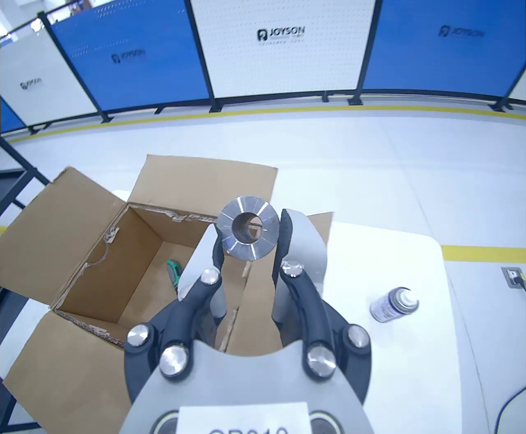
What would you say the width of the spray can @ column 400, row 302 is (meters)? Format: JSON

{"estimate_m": 0.046}

